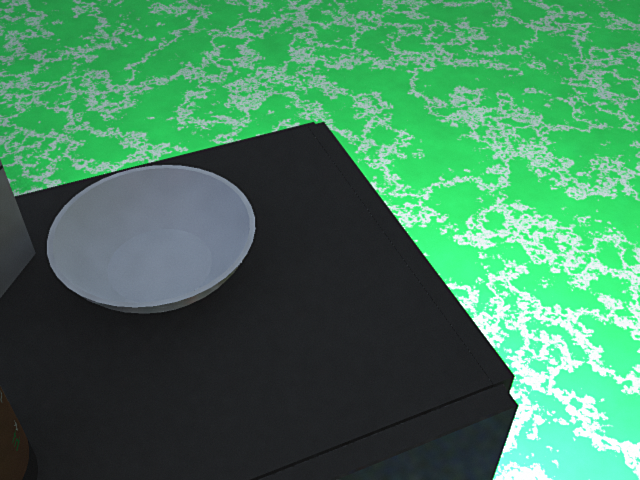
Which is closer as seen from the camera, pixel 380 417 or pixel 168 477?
pixel 168 477

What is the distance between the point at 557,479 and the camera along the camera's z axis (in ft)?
3.094

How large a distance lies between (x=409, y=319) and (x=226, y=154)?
181 millimetres

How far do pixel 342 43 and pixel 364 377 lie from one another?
57.29 inches

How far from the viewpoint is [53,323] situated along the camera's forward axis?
0.393 metres

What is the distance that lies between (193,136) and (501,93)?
2.161 feet

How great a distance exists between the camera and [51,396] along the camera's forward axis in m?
0.360

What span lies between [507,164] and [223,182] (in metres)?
1.065

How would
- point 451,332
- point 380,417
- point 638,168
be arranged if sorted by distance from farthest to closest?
point 638,168 → point 451,332 → point 380,417

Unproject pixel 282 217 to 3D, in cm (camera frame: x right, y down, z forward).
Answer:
(-2.3, -1.4, 45.4)

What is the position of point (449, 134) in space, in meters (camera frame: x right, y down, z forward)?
(0.258, -0.211, 1.472)

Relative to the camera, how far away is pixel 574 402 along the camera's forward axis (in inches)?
40.38

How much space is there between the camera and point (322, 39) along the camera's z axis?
68.41 inches

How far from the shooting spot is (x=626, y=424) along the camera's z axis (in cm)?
100.1

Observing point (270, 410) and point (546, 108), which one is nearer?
point (270, 410)

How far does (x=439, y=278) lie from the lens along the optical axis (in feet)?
1.369

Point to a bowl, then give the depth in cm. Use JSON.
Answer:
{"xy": [151, 238], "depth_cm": 43.4}

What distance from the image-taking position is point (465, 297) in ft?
3.816
